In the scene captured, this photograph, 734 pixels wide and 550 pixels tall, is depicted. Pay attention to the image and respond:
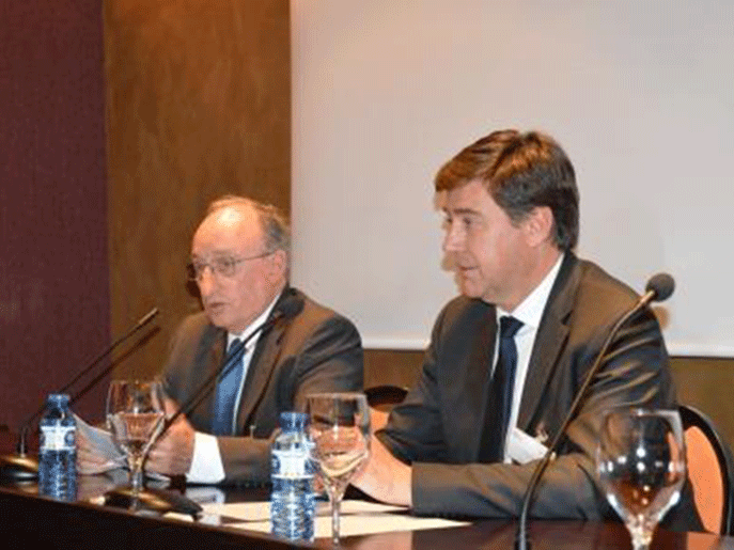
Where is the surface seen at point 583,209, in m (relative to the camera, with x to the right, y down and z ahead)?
(0.63, -0.19, 6.02)

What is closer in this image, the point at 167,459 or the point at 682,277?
the point at 167,459

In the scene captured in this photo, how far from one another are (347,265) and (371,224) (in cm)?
20

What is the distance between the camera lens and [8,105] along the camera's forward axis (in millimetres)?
8282

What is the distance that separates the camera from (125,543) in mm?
3415

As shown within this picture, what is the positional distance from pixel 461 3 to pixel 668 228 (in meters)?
1.26

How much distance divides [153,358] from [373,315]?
156 centimetres

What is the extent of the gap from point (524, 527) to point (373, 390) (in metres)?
2.62

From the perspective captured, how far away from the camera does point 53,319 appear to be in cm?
852

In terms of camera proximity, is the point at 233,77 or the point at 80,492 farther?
the point at 233,77

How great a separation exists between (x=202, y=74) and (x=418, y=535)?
16.5ft

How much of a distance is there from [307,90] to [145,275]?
4.60ft

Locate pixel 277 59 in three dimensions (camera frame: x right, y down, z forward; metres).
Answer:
(-0.33, -0.80, 7.67)

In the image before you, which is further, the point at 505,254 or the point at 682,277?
the point at 682,277

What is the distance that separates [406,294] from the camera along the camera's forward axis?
268 inches

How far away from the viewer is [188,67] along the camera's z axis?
8.18 meters

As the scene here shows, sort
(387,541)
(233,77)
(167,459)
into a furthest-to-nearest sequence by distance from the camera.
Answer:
(233,77), (167,459), (387,541)

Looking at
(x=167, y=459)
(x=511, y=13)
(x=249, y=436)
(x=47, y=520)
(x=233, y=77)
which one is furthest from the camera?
(x=233, y=77)

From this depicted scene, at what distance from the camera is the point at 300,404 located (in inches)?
199

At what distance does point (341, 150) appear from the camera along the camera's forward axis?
7.21 metres

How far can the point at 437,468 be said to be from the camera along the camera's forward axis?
376cm

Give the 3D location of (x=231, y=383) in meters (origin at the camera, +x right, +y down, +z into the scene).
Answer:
(-0.35, 0.28, 5.42)

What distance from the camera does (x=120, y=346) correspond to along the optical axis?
27.9 feet
